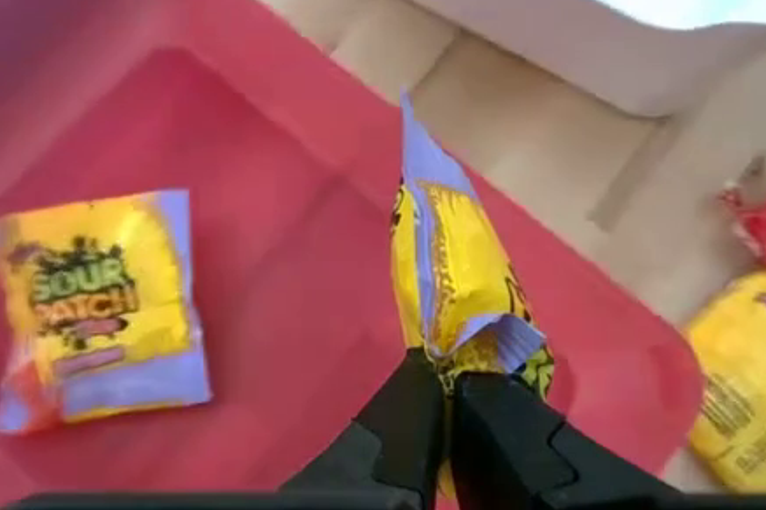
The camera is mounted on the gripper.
- Looking at the yellow square packet @ <107, 361>, how wide is it?
- 0.069 m
- Tell me how far into the scene the white bin sits, measured from the camera.
- 0.197 m
